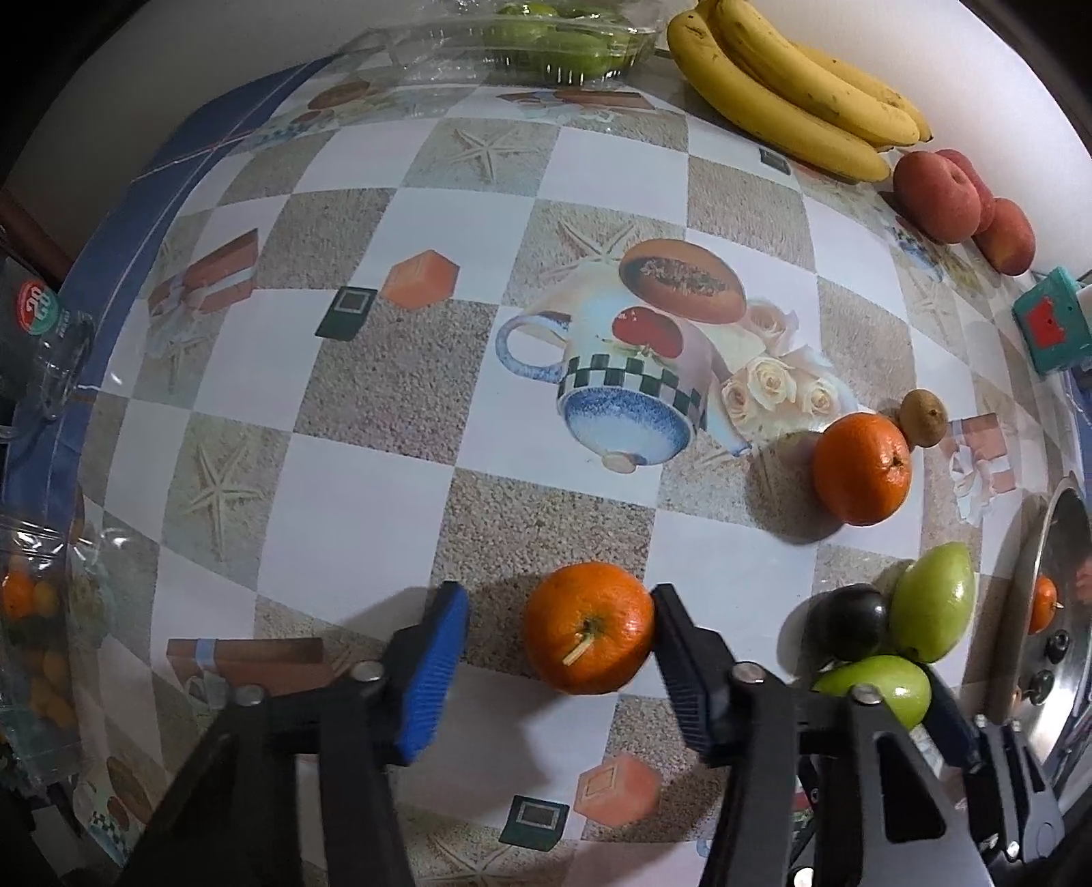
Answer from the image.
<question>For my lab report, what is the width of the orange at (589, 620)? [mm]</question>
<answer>Best guess: 34 mm.</answer>
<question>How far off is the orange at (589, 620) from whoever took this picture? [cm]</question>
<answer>About 9.9 cm from the camera.</answer>
